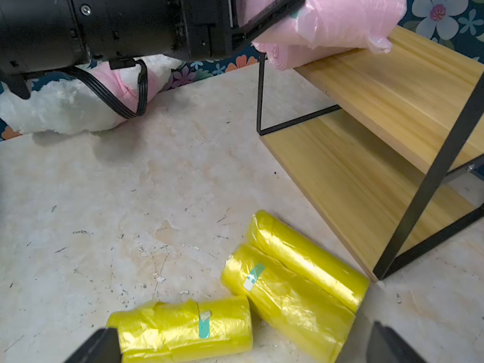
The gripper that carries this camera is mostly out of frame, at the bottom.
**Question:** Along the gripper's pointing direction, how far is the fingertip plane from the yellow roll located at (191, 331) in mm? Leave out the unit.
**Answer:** 132

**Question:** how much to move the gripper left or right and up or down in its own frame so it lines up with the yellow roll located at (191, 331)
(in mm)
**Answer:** left: 43; down: 169

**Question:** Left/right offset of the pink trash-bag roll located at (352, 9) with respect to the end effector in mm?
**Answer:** right: 84

